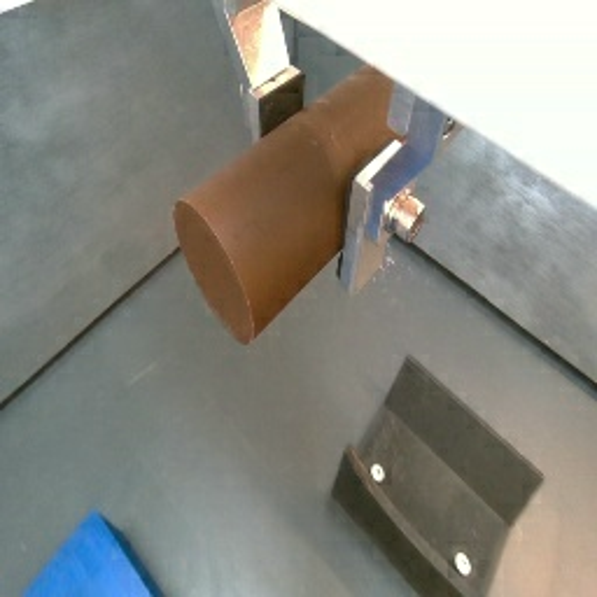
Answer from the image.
Of point (x=367, y=553) and point (x=155, y=257), the camera is closer to point (x=367, y=553).
From where the picture was taken, point (x=451, y=353) is about 36.3 centimetres away.
In this photo, of point (x=346, y=201) and point (x=500, y=295), the more distant one is point (x=500, y=295).
Point (x=138, y=579) sits 22.3 centimetres from the camera.
The camera's distance to point (x=301, y=518) comes out to 28.9 centimetres.
The segment joining point (x=500, y=295) and point (x=367, y=553) has a length of 24.0 centimetres.
